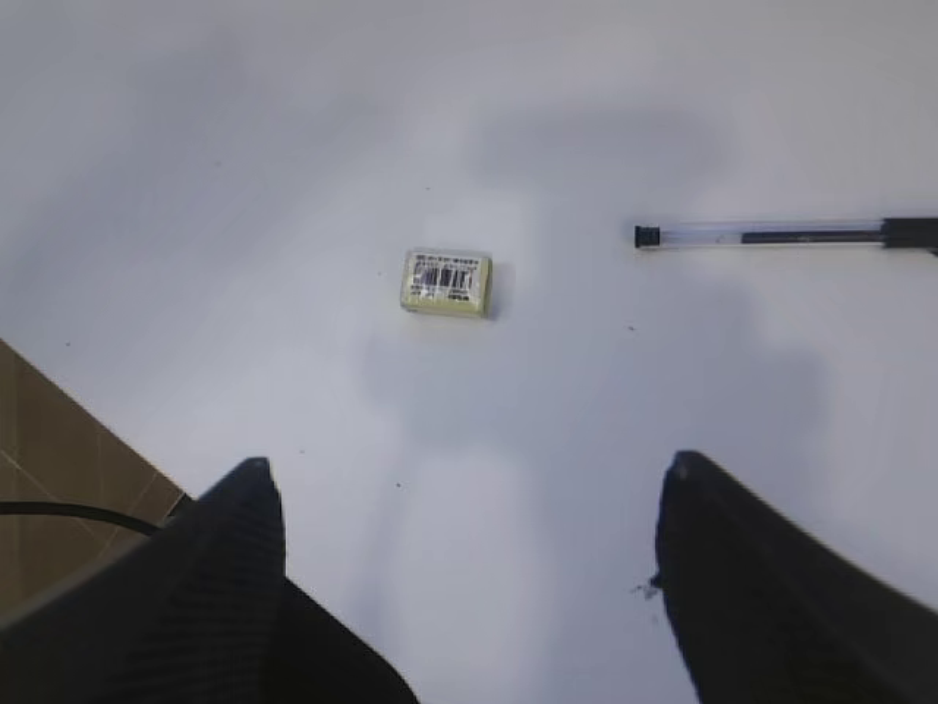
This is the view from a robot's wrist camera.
**Question:** remaining TCP advance to the eraser at <447, 283> in cm? A rough figure will do. Spell it out.
**Answer:** fifteen centimetres

